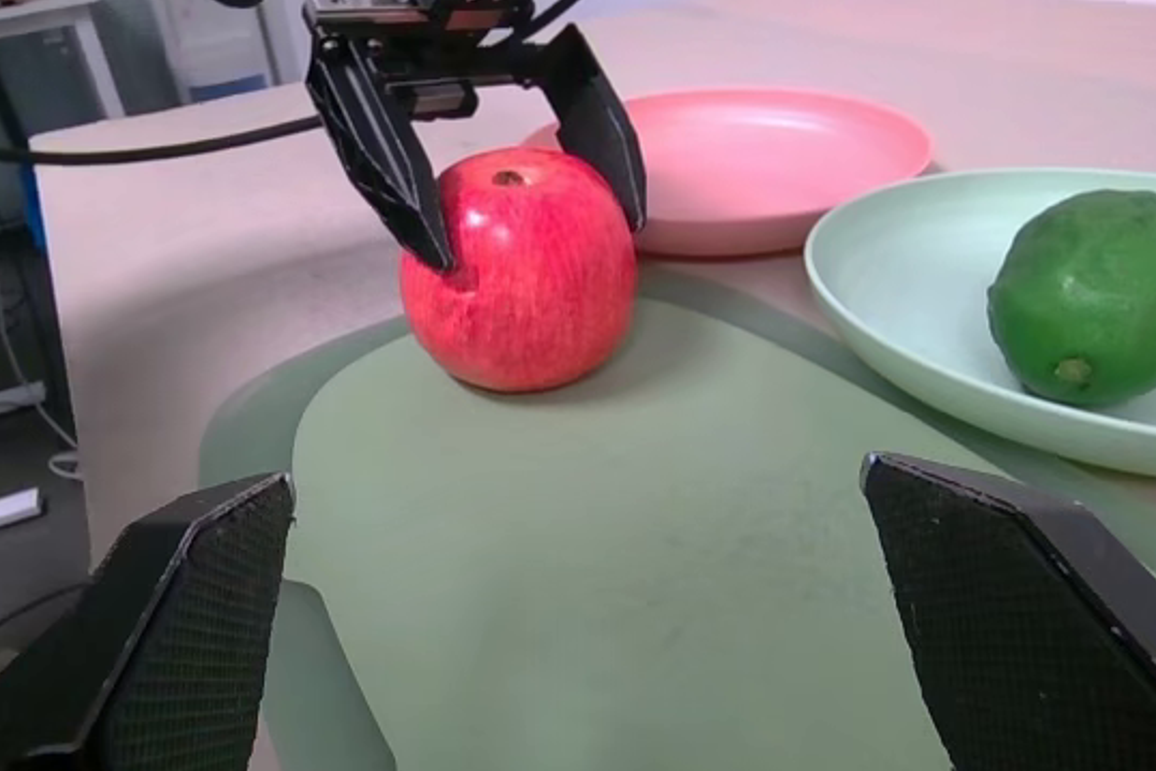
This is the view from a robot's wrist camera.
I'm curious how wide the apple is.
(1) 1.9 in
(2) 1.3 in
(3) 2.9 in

(3)

